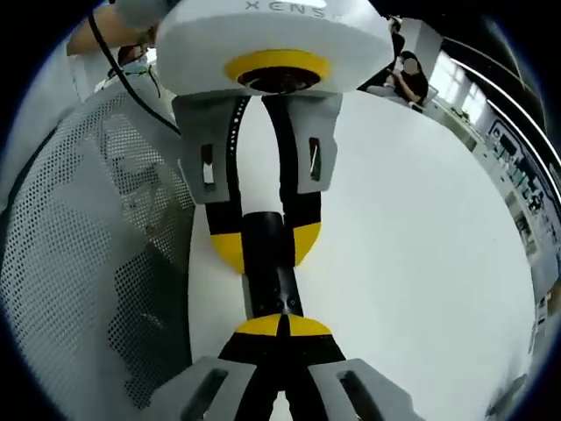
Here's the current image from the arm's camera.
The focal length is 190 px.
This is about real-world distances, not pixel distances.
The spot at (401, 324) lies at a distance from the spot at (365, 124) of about 40 cm.
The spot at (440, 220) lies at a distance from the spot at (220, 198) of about 31 cm.
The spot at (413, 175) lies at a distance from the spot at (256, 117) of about 31 cm.
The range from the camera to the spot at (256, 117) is 31 cm.
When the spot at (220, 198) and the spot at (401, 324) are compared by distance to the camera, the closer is the spot at (220, 198).
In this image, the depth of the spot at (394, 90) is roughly 126 cm.
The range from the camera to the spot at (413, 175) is 27 cm.
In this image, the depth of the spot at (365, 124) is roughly 35 cm.
